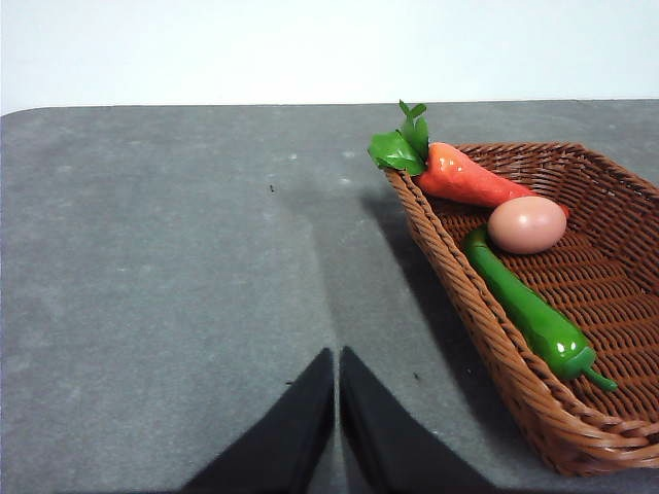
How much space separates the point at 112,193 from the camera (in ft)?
1.51

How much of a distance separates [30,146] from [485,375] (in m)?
0.57

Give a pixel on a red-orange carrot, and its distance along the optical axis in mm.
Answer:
(470,180), 375 mm

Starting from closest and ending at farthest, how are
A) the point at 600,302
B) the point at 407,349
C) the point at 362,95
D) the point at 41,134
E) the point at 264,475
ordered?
the point at 264,475
the point at 407,349
the point at 600,302
the point at 41,134
the point at 362,95

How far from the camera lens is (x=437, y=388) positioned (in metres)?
0.27

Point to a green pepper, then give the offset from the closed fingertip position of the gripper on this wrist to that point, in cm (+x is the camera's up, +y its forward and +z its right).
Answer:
(526, 307), offset (-0.4, 14.1, 10.6)

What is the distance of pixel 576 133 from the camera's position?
66.9 centimetres

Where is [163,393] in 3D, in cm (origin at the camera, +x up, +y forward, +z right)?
(-8.1, 26.0, -9.6)

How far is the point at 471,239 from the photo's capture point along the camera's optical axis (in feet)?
1.15

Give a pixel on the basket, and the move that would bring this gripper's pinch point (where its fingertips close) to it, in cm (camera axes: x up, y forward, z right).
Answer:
(484, 309), offset (0.0, 10.4, 7.0)

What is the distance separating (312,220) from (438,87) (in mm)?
461

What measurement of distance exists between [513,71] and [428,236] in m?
0.61

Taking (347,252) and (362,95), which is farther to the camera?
(362,95)

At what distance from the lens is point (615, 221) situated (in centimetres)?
37.6

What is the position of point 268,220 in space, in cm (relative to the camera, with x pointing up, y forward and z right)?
(2.5, 42.7, -6.3)

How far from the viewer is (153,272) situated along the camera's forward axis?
0.35 meters

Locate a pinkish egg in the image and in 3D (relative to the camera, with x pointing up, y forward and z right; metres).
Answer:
(526, 223), at (0.017, 0.344, 0.139)

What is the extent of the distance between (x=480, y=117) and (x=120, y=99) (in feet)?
1.78

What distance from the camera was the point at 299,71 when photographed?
724mm

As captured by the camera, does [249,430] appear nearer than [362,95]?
Yes

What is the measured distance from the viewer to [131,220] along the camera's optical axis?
41.9 cm
